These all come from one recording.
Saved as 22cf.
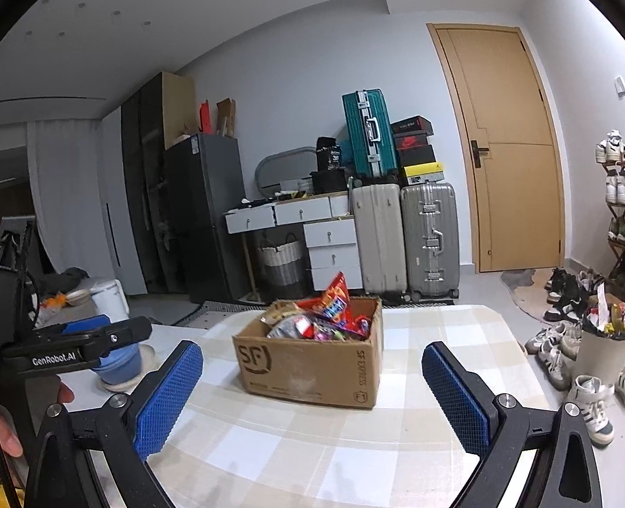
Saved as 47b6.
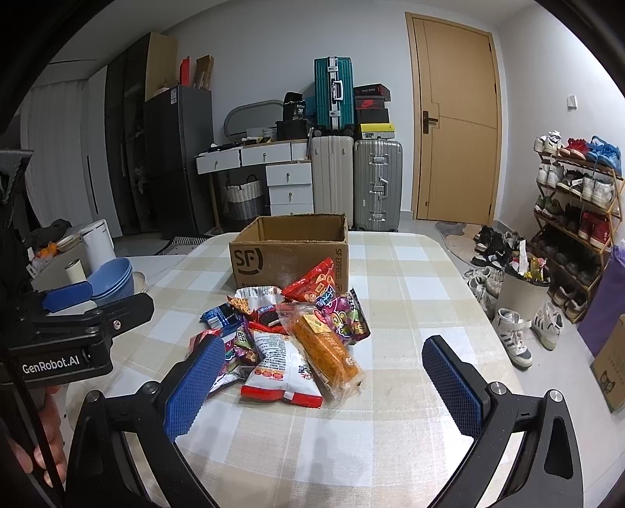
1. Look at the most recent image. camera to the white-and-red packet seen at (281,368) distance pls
26 centimeters
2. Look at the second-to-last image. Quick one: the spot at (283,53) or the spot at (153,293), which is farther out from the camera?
The spot at (153,293)
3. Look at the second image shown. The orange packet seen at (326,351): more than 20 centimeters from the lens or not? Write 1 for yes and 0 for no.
1
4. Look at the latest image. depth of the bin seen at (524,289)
81 centimeters
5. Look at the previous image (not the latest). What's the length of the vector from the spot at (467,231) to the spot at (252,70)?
263 centimeters
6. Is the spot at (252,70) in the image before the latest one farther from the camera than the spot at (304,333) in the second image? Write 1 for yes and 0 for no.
1
